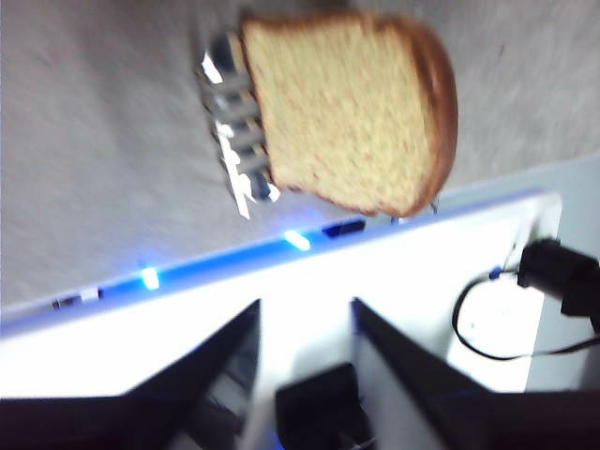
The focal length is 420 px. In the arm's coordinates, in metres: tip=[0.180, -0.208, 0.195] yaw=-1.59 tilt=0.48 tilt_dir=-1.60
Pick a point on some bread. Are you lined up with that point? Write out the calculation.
Bread: pixel (354, 91)
Where the gripper would land: (174, 180)
Gap right in the image ≈ 0.079 m
Gap up in the image ≈ 0.059 m
Image right, in the arm's axes = (cos(yaw), sin(yaw)) = (cos(-1.59), sin(-1.59)) = (-0.019, -1.000)
Image up, in the arm's axes = (-sin(yaw), cos(yaw)) = (1.000, -0.019)
Move = gap right × image right + gap up × image up = 0.079 × (-0.019, -1.000) + 0.059 × (1.000, -0.019) = (0.057, -0.080) m
New position = tip + move = (0.180, -0.208) + (0.057, -0.080) = (0.237, -0.288) m
Distance to move = √(0.057² + (-0.080)²) = 0.098 m
Lined up (within 0.02 m)? 0.098 ≥ 0.02, so no
